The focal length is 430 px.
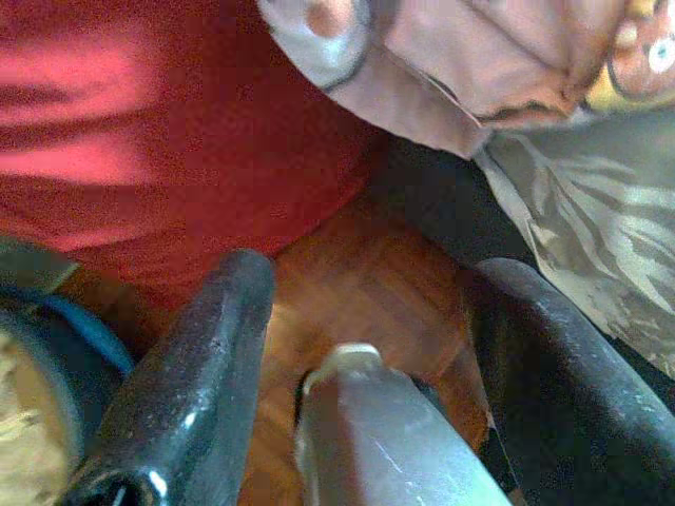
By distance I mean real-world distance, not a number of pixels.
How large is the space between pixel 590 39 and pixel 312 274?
1.548 ft

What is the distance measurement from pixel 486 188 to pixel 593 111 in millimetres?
196

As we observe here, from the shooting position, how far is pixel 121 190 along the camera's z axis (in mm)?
314

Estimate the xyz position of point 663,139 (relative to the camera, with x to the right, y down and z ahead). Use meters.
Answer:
(0.208, -0.071, 0.267)

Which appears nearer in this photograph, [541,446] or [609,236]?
[541,446]

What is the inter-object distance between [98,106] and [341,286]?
1.423 ft

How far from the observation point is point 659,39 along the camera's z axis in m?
0.20

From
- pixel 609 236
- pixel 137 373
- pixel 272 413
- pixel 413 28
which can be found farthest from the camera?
pixel 272 413

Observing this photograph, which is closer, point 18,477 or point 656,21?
point 656,21

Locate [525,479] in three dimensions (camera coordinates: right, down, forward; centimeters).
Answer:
(3.3, 3.9, 7.3)

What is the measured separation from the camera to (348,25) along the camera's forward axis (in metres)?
0.25

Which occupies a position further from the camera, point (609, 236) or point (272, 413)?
point (272, 413)

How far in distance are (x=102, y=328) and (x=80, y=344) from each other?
0.04 metres

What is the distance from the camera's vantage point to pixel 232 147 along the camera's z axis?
1.164 ft

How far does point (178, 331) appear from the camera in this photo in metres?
0.07

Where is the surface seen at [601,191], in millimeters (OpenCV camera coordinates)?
(200, -46, 317)

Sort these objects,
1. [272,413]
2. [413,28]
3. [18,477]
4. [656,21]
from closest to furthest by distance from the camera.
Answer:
[656,21], [413,28], [18,477], [272,413]

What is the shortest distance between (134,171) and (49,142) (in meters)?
0.06

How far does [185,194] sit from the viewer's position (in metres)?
0.36

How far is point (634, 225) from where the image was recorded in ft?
1.05

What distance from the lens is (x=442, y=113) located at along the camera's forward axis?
314 millimetres

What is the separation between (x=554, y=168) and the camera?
334mm

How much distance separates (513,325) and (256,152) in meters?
0.34
